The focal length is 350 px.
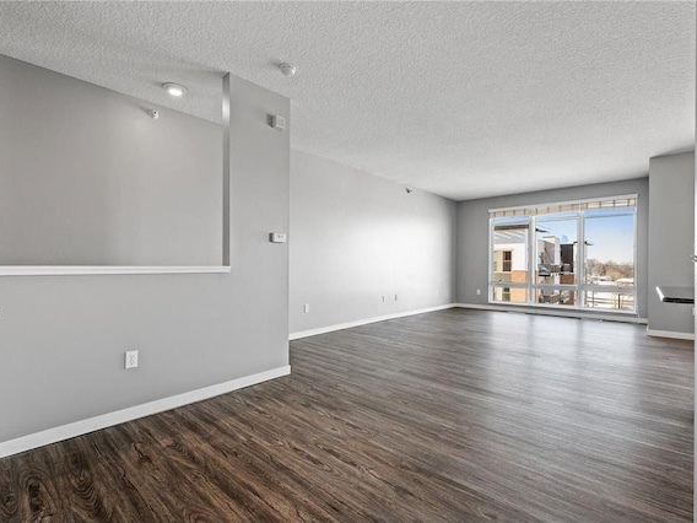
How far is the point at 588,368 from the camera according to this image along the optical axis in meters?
3.51

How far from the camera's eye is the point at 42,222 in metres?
2.77

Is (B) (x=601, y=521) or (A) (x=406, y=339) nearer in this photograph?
(B) (x=601, y=521)

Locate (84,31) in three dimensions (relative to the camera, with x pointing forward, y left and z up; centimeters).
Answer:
(237, 179, 156)

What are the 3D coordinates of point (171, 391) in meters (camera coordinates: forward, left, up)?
(2.63, 1.33, -0.97)

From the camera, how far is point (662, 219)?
525 cm

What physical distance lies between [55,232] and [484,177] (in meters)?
6.23

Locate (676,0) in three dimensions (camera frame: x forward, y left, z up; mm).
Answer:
(2056, -1932, 1534)

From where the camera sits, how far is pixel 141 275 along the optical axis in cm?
251

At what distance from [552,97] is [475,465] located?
3.26m

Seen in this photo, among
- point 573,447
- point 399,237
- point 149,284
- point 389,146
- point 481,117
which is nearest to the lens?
point 573,447

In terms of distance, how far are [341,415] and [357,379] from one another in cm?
76

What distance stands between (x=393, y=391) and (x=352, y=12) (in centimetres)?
276

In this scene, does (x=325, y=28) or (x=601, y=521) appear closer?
(x=601, y=521)

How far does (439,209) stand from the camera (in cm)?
833

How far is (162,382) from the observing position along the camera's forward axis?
2.59 meters

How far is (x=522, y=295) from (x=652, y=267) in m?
2.80

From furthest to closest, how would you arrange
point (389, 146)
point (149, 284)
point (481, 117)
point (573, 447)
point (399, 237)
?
point (399, 237) > point (389, 146) > point (481, 117) > point (149, 284) > point (573, 447)

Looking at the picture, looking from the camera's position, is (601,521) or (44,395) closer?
(601,521)

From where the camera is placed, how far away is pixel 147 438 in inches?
84.4

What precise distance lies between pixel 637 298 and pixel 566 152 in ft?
11.4

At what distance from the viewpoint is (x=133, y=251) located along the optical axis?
10.9 ft

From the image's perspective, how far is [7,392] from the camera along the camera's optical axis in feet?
6.56
